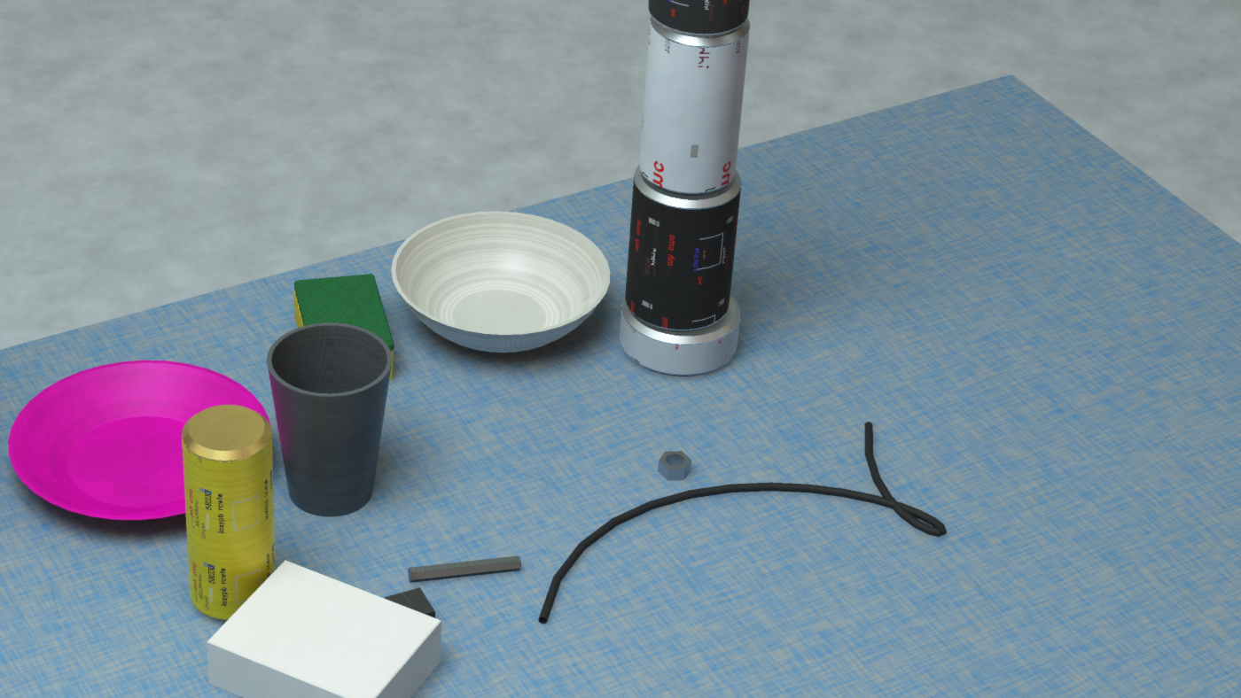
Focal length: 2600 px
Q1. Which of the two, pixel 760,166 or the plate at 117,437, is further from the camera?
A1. pixel 760,166

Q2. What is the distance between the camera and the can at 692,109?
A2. 5.6 ft

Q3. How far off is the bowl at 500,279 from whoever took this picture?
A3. 6.3 ft

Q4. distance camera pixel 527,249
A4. 6.3 ft

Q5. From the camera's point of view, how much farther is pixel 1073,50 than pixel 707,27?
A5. 6.7 ft

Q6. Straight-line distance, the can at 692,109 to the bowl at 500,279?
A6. 0.9 ft

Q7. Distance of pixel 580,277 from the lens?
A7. 6.2 ft

